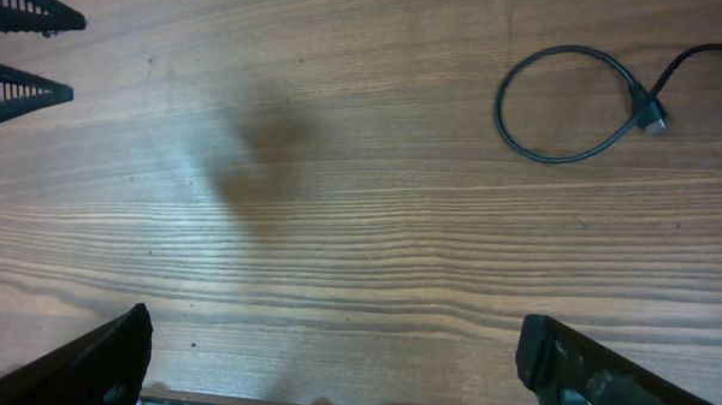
Q1. left/right distance from the fingertips to the plug located at 652,118
(Unit: inches)
A1. Just about 11.3 inches right.

Q2. What is the forward (approach-axis) distance from the jaw tips to the plug located at 652,118, in inches?
A2. 11.1 inches ahead.

